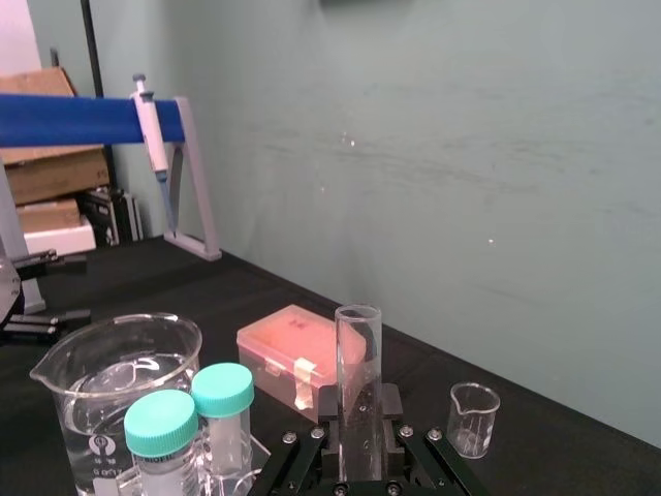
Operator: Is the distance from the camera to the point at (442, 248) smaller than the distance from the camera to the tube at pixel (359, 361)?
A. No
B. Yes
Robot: A. No
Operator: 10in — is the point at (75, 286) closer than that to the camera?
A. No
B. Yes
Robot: A. No
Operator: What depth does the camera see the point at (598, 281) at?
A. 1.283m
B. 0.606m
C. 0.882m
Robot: B. 0.606m
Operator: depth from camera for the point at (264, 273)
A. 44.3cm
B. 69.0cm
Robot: B. 69.0cm
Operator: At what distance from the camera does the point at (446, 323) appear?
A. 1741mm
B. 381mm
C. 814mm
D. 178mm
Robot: C. 814mm
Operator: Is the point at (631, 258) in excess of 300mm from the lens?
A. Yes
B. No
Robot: A. Yes
